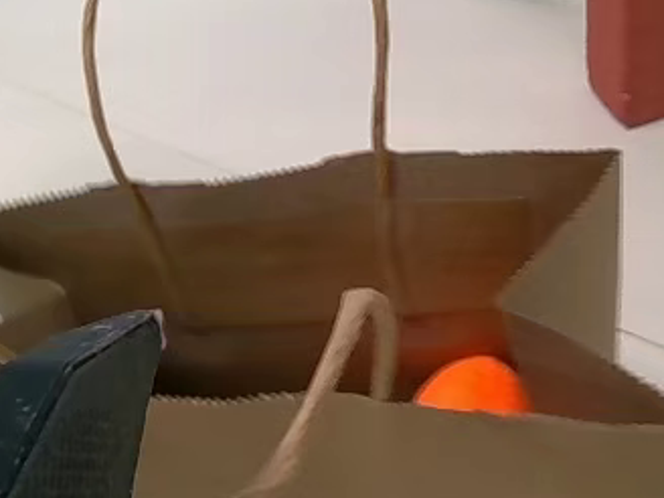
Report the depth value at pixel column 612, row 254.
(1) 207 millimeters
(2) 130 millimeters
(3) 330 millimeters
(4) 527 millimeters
(1) 207 millimeters
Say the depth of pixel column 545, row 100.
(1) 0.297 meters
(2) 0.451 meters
(2) 0.451 meters
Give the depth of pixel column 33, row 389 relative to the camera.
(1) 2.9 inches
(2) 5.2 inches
(1) 2.9 inches
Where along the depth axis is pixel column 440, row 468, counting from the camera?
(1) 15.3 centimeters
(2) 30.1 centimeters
(1) 15.3 centimeters
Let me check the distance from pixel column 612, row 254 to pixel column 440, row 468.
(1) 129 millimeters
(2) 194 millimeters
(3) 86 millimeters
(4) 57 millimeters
(3) 86 millimeters
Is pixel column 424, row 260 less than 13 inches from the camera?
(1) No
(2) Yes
(2) Yes
